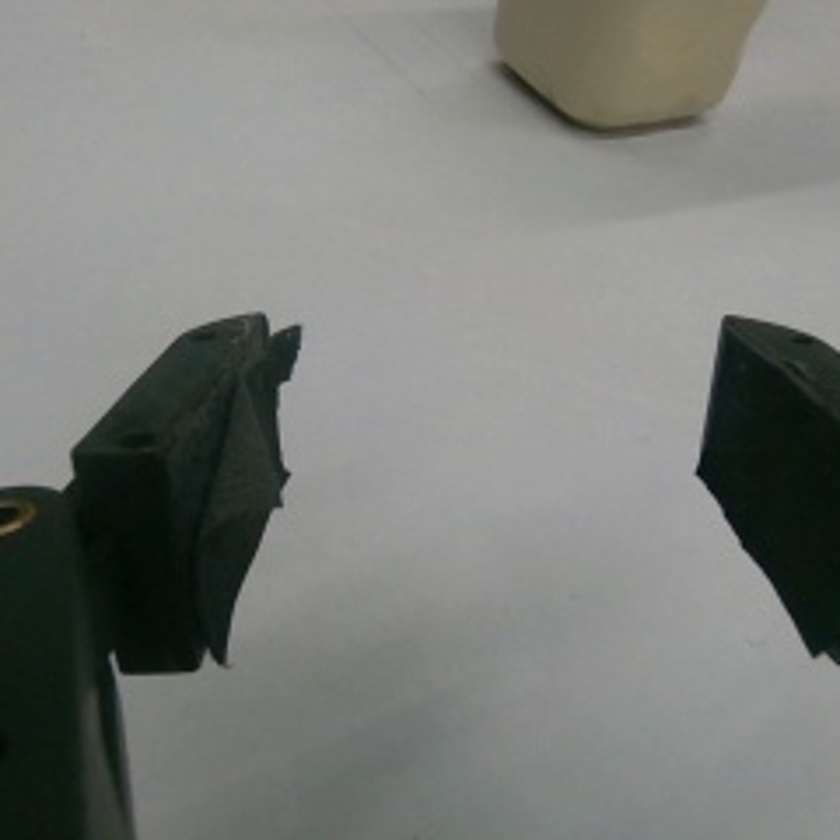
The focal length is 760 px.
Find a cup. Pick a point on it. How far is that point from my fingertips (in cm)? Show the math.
Where the fingertips would meet: at (488, 387), depth ≈ 10.8 cm
Cup: at (624, 57), depth ≈ 26.8 cm
Forward = object depth − fingertip depth = 26.8 − 10.8 = 16.0 cm
Right of the fingertips ≈ 5.5 cm
Down from the fingertips ≈ -12.4 cm
Total distance = √(forward² + right² + down²) = √(16.0² + 5.5² + (-12.4)²) = 21.0 cm
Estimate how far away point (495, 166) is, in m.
0.27
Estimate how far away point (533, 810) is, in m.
0.13
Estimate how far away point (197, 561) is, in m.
0.08
